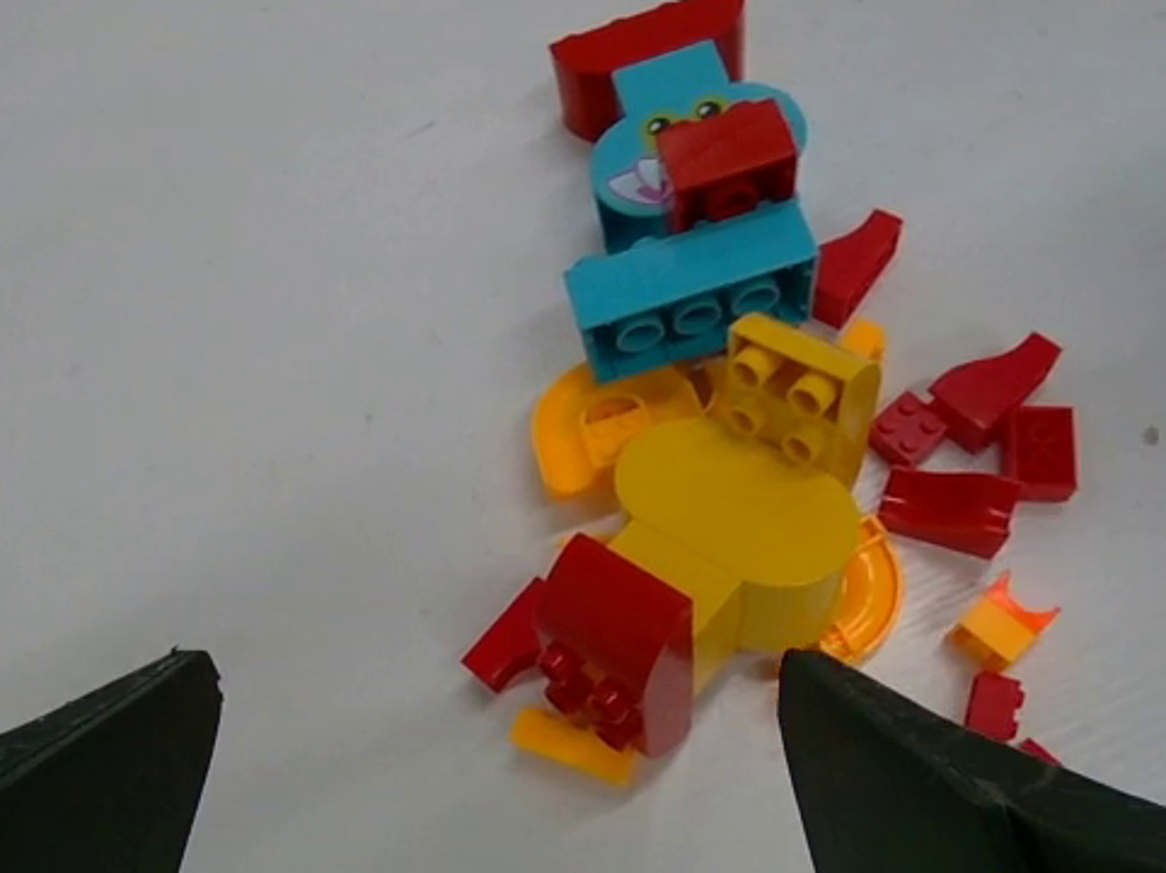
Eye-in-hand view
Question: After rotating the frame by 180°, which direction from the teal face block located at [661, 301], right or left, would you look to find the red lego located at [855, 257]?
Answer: left

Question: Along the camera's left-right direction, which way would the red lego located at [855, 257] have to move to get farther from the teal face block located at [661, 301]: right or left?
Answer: right

